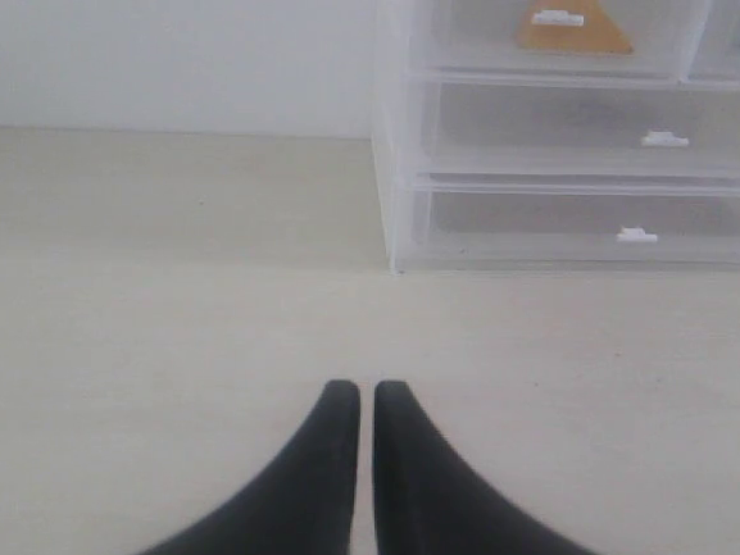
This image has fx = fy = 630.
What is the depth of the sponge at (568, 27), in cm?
38.1
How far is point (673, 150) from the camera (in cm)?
43.2
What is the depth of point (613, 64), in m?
0.394
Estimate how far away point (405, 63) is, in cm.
39.0
